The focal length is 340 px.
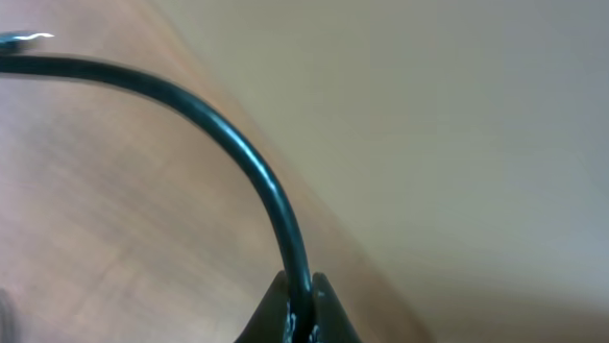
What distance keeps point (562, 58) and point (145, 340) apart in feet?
1.86

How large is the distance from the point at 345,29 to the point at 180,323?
1.400 ft

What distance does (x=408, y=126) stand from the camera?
50.0 cm

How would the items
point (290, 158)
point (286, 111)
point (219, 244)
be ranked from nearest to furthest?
point (219, 244)
point (286, 111)
point (290, 158)

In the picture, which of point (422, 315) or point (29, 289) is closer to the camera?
point (29, 289)

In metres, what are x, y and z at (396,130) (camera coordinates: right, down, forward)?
(0.140, -0.062, 0.513)

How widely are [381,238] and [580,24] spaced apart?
1.643 ft

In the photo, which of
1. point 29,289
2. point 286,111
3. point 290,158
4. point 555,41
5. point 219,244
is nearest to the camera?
point 29,289

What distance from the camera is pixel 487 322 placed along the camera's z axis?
831 mm

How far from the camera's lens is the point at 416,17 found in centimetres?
38.5

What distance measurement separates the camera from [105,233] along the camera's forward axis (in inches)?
15.07

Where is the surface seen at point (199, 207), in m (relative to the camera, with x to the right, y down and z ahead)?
(-0.150, 0.052, 0.485)

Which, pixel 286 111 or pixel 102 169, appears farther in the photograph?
pixel 286 111

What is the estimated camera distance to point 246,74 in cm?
52.9

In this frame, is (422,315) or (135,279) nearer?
(135,279)

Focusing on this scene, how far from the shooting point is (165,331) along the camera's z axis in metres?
0.41

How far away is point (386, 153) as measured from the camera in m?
0.55

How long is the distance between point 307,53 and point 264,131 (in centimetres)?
18.6

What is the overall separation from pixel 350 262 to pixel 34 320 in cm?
56.2

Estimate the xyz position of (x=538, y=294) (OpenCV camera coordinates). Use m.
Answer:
(0.479, 0.252, 0.686)

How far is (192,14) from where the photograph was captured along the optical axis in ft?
1.57

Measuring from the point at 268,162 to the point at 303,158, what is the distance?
66 mm

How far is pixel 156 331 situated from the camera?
0.40 metres
